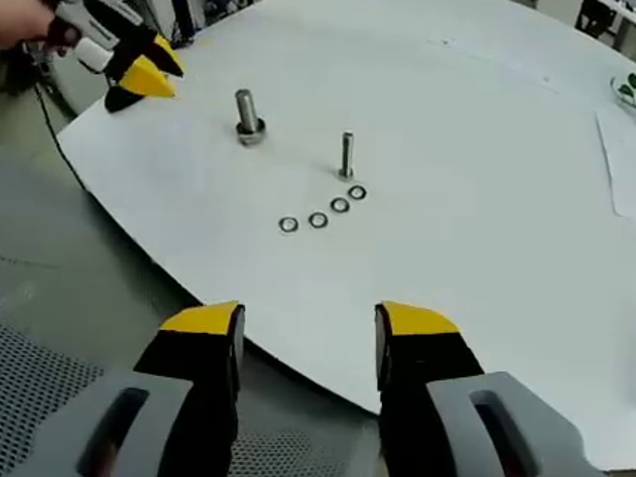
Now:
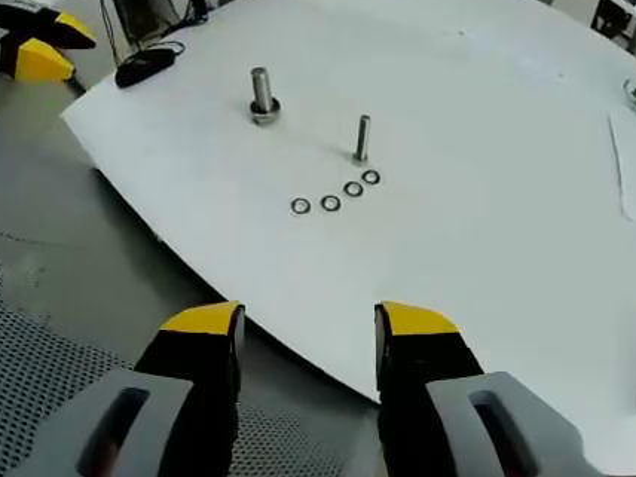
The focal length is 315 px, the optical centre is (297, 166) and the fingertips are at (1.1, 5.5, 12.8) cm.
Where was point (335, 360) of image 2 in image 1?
[330, 372]
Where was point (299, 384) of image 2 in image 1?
[296, 397]
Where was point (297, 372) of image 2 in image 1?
[294, 386]
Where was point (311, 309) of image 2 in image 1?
[304, 324]
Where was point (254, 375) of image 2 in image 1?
[251, 389]
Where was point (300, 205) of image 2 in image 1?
[288, 223]
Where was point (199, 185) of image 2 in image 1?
[189, 207]
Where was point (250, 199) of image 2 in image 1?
[239, 220]
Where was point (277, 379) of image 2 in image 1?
[273, 393]
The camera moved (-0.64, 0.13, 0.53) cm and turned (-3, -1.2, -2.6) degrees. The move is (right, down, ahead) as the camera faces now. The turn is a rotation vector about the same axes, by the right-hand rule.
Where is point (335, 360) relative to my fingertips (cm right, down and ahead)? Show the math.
Match in image 1: (330, 372)
Lens distortion: too large to triangulate
Depth by eye ≈ 20.5 cm
Right of the camera ≈ 2.8 cm
Down from the camera ≈ 14.7 cm
From the fingertips = (right, down, depth) - fingertips = (2.8, 14.7, 20.5) - (1.1, 5.5, 12.8) = (1.7, 9.2, 7.7) cm
Between the fingers? no
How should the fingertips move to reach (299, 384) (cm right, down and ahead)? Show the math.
Match in image 1: (296, 397)
Lens distortion: too large to triangulate
Depth by eye ≈ 20.0 cm
Right of the camera ≈ 0.1 cm
Down from the camera ≈ 16.8 cm
From the fingertips = (right, down, depth) - fingertips = (0.1, 16.8, 20.0) - (1.1, 5.5, 12.8) = (-1.0, 11.3, 7.2) cm
Between the fingers? no
